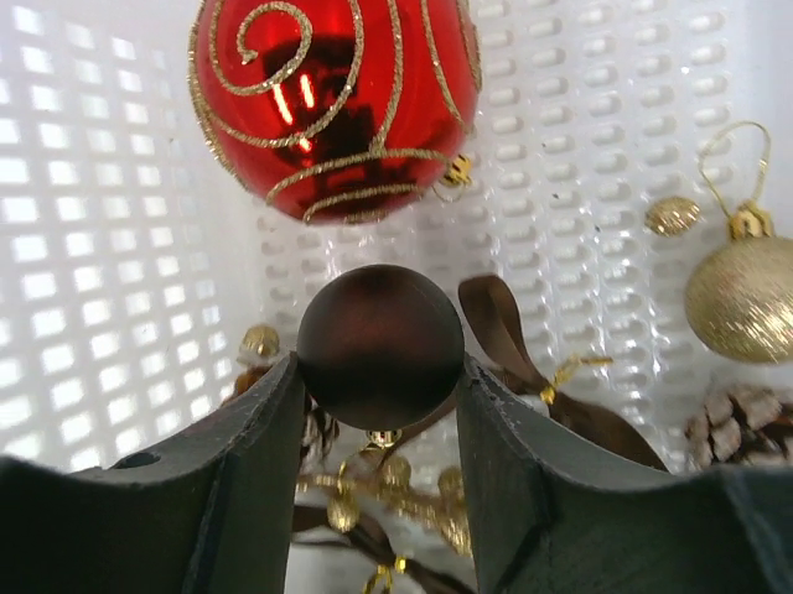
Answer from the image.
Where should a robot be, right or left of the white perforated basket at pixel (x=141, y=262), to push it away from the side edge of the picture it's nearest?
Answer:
left
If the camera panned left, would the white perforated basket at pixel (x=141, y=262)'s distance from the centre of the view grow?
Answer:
no
